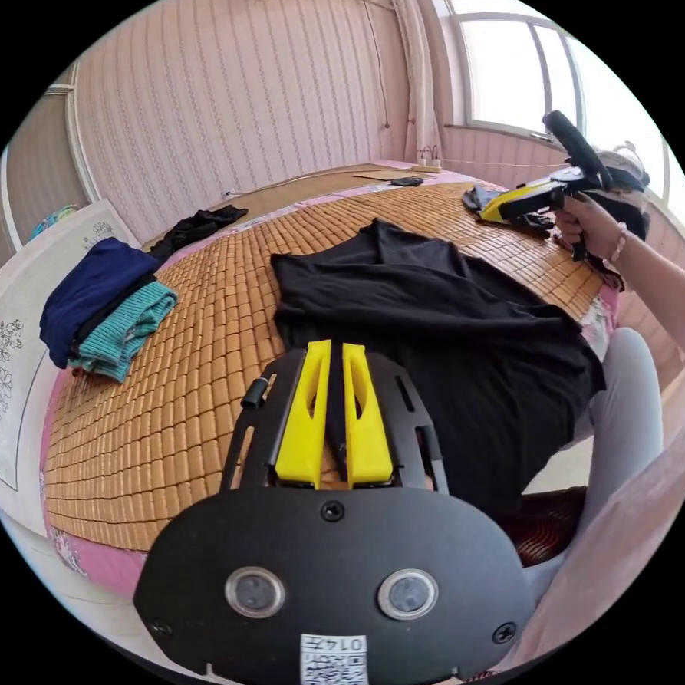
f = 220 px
1. Find a dark crumpled garment. Give the pixel, then the depth in cm.
x=196, y=225, 75 cm
2. Need depth of the surface at x=379, y=453 from the camera. A rough figure will do.
Roughly 7 cm.
3. Which is farther away in this picture, the surface at x=159, y=441 or the woven bamboo mat at pixel x=200, y=334?
The woven bamboo mat at pixel x=200, y=334.
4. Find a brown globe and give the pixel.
Brown globe not found.
5. In this picture, how far from the camera is the surface at x=199, y=228? A rough figure will do.
Roughly 72 cm.
